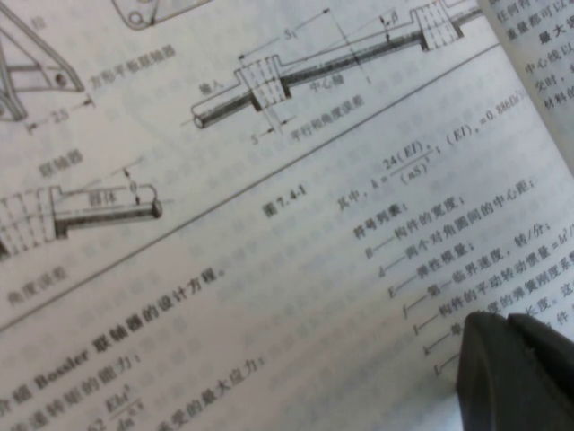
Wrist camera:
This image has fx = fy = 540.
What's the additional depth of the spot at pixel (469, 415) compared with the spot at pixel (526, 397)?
25 mm

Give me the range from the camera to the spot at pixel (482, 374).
96 mm

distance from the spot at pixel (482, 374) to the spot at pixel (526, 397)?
16 mm

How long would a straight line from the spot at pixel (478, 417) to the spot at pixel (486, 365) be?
14 mm

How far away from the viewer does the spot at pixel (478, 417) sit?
99 mm

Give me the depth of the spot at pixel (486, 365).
92 mm

